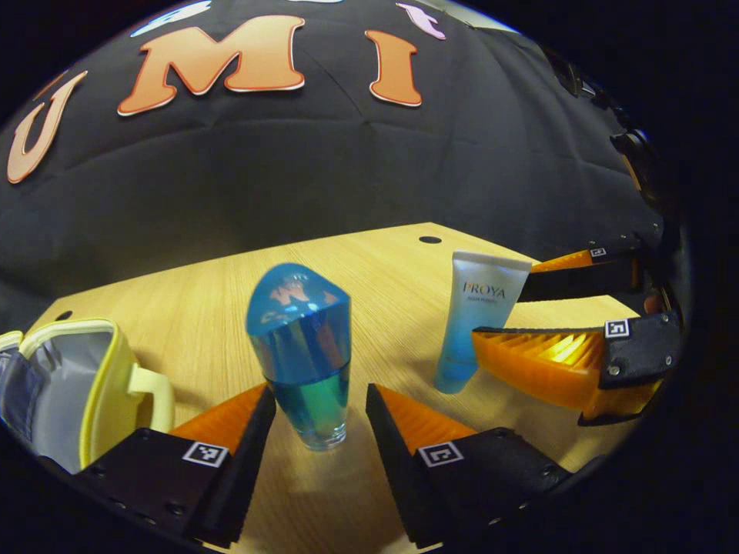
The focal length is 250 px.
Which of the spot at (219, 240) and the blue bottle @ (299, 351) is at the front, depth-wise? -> The blue bottle @ (299, 351)
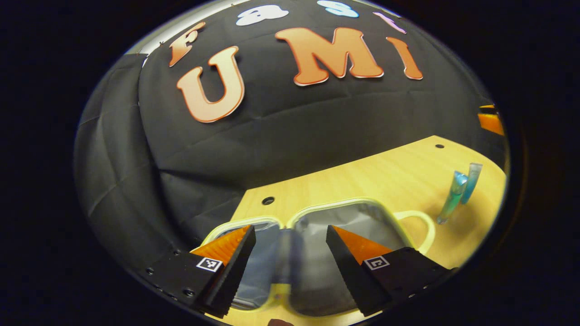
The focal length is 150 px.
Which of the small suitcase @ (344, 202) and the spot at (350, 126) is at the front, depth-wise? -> The small suitcase @ (344, 202)
